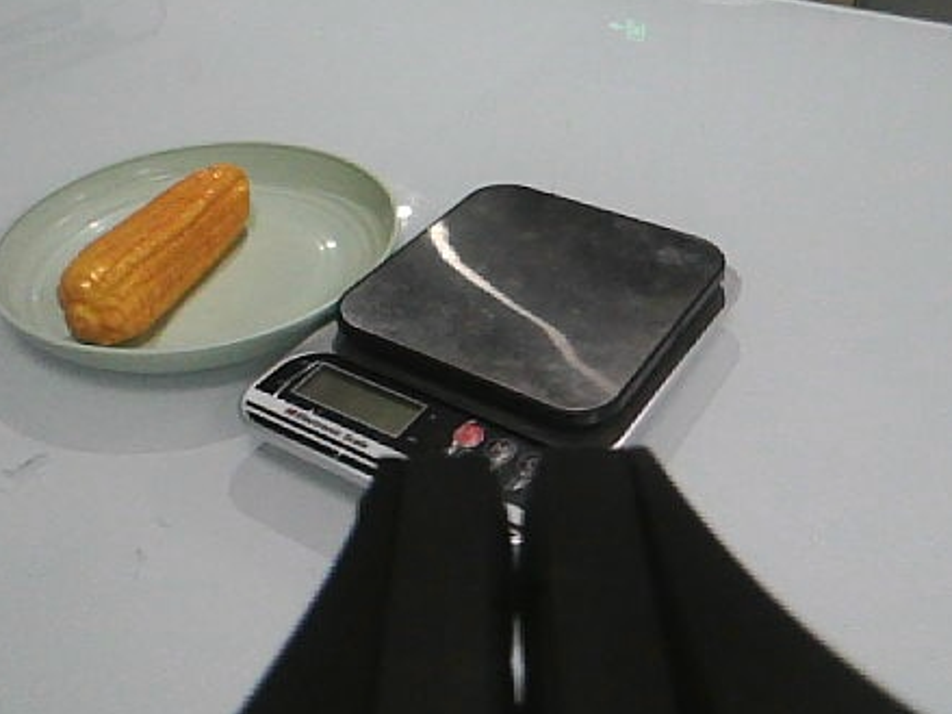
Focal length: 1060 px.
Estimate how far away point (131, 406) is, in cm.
46.6
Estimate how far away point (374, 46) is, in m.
0.81
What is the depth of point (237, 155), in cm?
61.2
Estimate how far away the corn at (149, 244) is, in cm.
49.0
